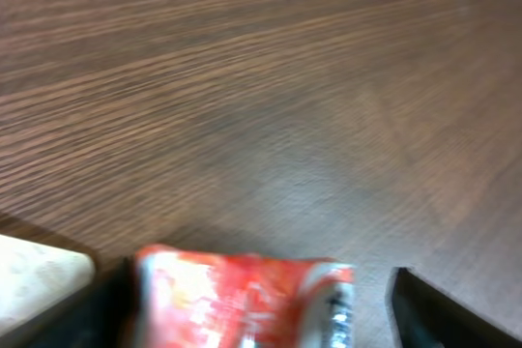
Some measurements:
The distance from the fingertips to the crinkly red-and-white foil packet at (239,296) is 7 millimeters.
